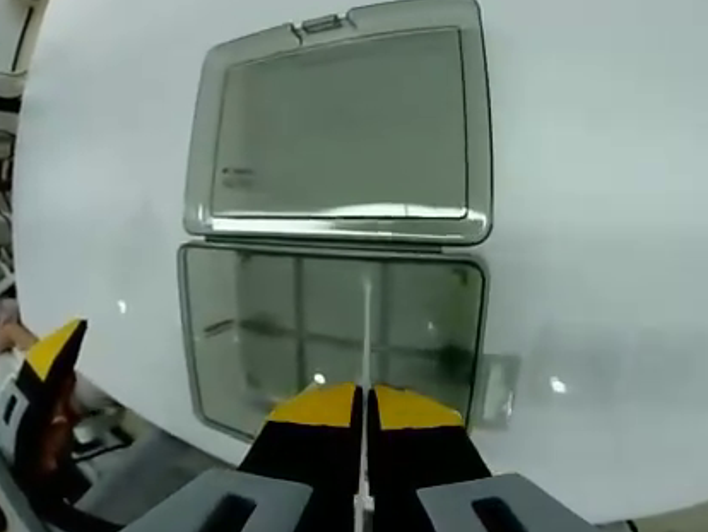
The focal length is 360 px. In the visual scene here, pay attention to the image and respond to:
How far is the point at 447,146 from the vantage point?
144 mm

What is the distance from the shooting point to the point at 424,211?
149 millimetres

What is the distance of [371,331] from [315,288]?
0.132ft

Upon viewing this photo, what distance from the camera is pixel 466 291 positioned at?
17.4cm

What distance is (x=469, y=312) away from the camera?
0.174 metres

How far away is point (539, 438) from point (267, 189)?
203 millimetres

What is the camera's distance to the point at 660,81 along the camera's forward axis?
0.386ft

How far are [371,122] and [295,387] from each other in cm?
16.5

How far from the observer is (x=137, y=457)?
0.894ft

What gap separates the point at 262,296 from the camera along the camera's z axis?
0.221m

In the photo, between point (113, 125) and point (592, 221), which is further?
point (113, 125)

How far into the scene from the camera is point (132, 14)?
257 mm

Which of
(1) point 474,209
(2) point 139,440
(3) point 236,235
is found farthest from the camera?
(2) point 139,440

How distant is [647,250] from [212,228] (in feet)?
0.747

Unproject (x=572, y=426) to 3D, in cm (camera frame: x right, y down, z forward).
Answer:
(11.9, 9.3, 16.1)

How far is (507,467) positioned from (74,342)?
255 millimetres

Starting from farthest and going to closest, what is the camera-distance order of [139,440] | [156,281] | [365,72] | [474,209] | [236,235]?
[139,440] > [156,281] > [236,235] > [365,72] > [474,209]

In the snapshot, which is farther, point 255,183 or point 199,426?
point 199,426

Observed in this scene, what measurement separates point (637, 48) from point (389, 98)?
0.141 m

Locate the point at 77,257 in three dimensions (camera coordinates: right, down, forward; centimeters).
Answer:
(-31.4, 0.0, 32.5)

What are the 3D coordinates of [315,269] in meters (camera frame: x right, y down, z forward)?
(-0.022, 0.002, 0.204)

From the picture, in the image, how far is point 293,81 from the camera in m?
0.170

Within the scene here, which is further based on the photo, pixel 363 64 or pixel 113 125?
pixel 113 125
